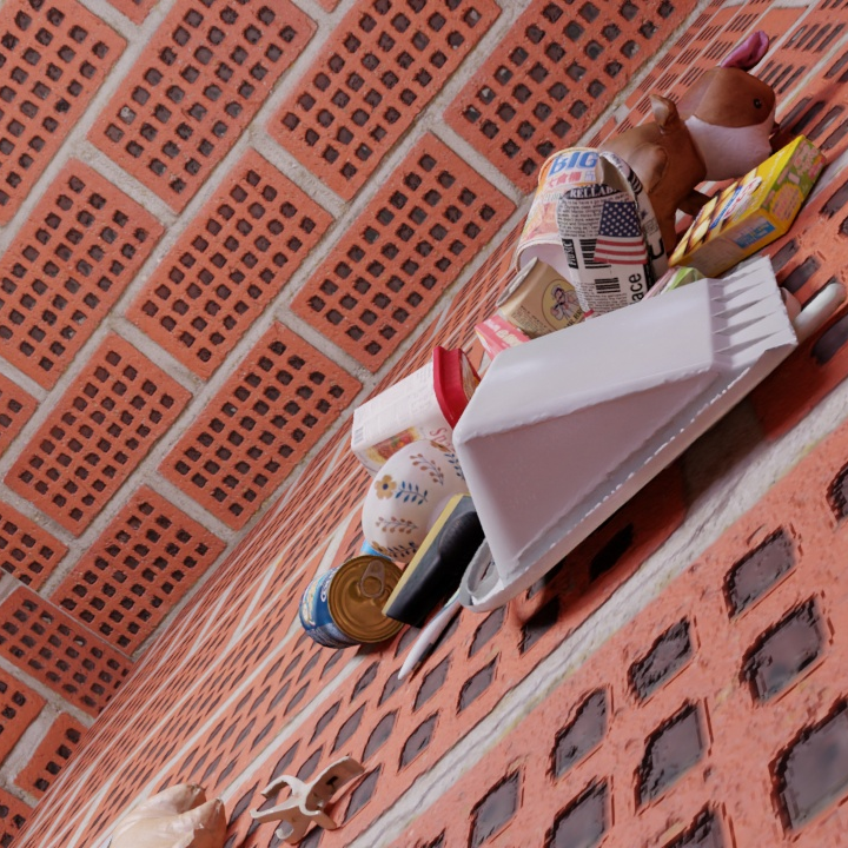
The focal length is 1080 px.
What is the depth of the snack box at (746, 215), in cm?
87.1
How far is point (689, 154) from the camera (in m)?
0.929
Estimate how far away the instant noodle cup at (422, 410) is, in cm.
104.5
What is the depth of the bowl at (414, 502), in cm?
95.5
